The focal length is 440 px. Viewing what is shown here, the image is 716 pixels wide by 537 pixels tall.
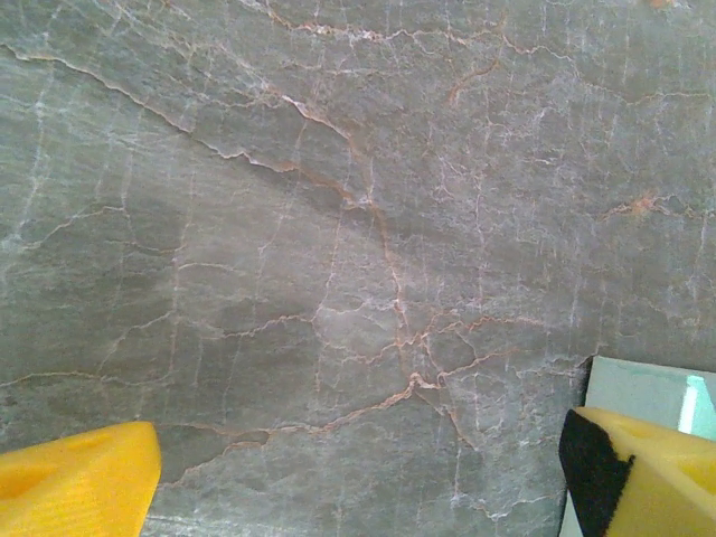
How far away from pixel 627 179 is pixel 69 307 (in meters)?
0.232

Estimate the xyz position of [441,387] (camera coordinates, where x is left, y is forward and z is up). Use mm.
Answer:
(-33, 163, -44)

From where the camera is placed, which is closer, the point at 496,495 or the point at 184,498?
the point at 184,498

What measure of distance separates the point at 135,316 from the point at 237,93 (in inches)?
2.64

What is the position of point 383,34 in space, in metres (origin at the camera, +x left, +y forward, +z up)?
(-0.010, 0.144, 0.078)

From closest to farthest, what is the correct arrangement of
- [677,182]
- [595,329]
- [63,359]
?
[63,359]
[595,329]
[677,182]

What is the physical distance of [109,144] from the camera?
0.110m

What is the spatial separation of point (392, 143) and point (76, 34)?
92 millimetres

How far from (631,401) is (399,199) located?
0.132m

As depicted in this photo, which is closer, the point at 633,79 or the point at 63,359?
the point at 63,359

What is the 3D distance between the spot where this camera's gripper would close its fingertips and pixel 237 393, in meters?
0.049

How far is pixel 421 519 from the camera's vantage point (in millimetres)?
163

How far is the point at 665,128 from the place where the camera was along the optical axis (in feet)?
0.729

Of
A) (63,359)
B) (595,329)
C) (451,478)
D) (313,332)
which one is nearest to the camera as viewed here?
(63,359)

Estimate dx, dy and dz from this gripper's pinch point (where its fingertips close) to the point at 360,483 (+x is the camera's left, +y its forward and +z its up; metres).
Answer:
(-0.002, 0.056, -0.039)

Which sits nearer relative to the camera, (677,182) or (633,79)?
(633,79)

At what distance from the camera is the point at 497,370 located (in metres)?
0.176

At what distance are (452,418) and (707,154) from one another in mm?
214

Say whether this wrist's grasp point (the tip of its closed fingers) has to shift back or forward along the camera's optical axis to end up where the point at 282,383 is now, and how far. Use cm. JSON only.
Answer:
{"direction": "forward", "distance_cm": 4.1}

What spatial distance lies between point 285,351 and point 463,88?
11.3 cm

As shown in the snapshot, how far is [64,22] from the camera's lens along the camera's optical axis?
0.104m

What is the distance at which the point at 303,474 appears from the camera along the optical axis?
5.50 inches

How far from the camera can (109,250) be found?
0.365 feet

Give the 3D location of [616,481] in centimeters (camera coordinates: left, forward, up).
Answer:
(-4.5, 7.4, -3.6)

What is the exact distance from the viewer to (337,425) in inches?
5.68

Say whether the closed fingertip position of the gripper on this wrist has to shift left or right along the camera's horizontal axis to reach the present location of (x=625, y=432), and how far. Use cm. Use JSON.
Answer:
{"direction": "right", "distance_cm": 4.7}

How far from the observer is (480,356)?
0.172m
